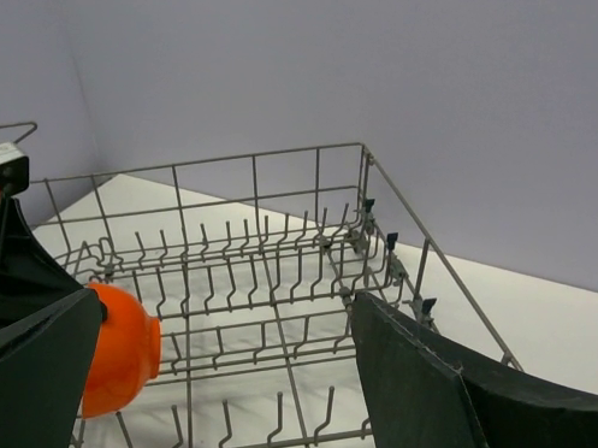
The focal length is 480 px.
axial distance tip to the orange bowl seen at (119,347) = 8.4 cm
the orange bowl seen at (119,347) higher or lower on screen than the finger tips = lower
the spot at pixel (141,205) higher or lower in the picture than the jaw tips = higher
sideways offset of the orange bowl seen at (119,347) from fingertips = left 8.4 cm
